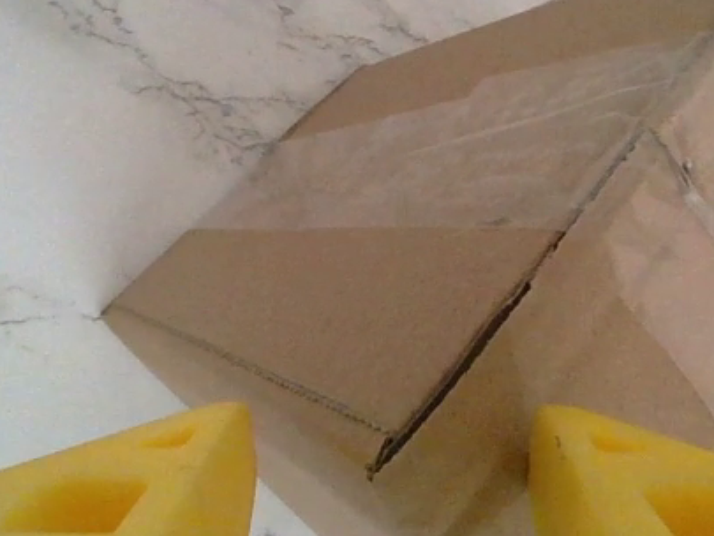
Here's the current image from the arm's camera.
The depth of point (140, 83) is 223 millimetres.
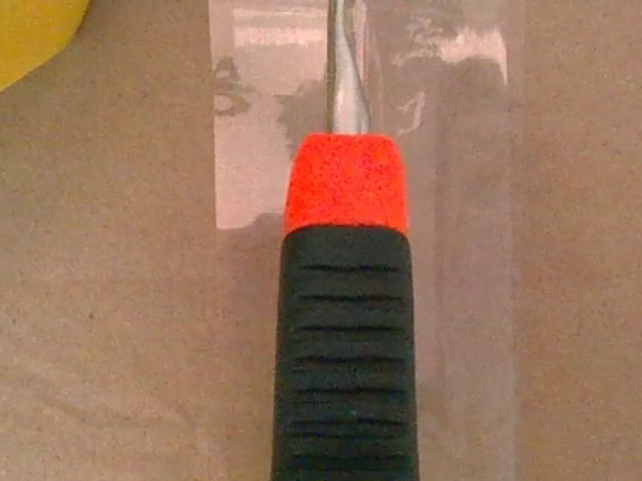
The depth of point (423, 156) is 107 millimetres.
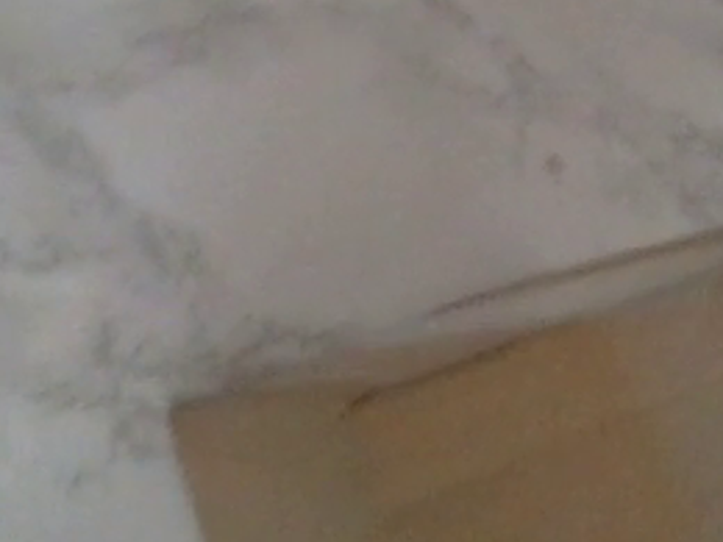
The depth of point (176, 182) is 319 millimetres.
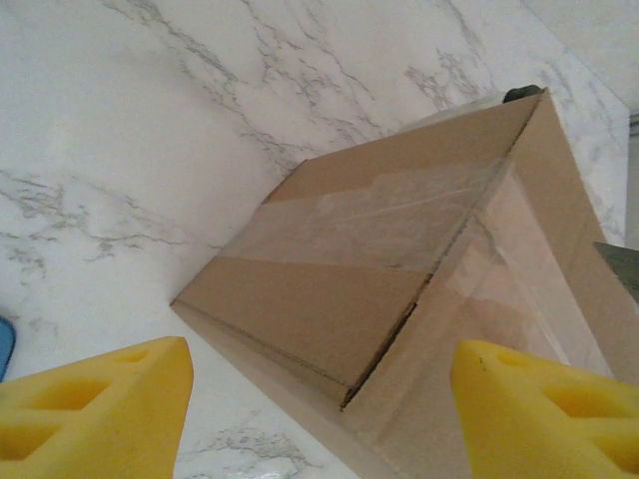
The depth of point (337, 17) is 299 millimetres.
